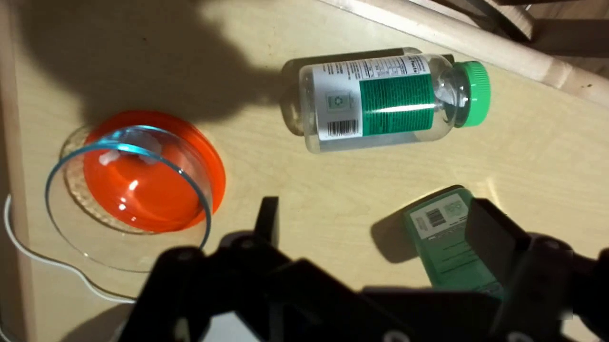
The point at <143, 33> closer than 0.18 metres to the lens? no
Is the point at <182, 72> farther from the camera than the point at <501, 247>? yes
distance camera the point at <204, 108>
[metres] 0.364
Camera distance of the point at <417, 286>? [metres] 0.518
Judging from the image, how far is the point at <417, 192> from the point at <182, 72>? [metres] 0.300
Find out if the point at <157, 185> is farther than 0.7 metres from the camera no
